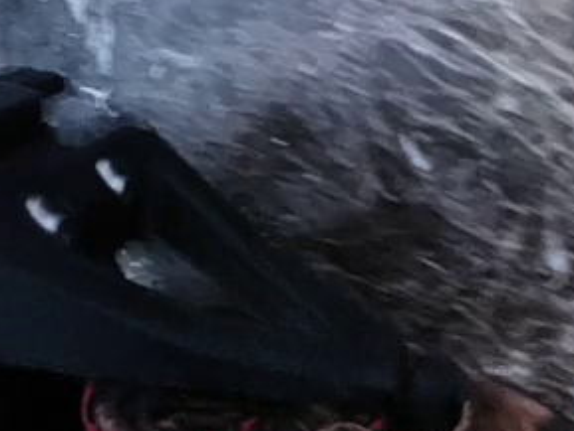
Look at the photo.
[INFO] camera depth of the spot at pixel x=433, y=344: 11.6 cm
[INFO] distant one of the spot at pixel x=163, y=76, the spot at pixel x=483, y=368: the spot at pixel x=163, y=76
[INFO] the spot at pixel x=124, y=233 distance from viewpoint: 13.0 cm
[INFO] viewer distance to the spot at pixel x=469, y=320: 11.0 cm
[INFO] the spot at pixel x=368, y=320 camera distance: 11.3 cm
